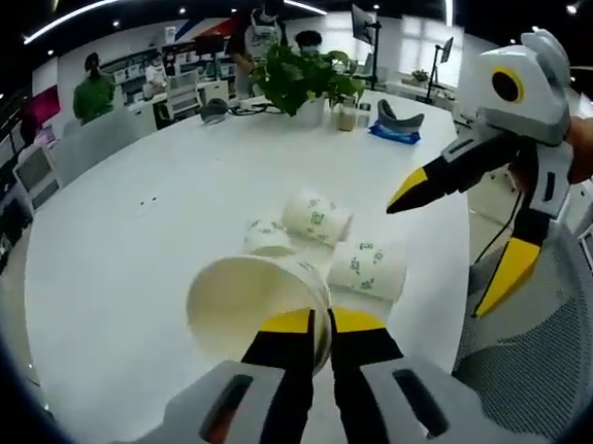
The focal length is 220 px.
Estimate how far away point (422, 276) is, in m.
0.28
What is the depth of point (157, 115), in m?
2.15
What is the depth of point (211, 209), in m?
0.37
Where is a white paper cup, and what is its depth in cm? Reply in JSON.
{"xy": [265, 238], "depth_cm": 23.9}
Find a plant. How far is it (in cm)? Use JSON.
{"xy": [290, 78], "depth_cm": 58.2}
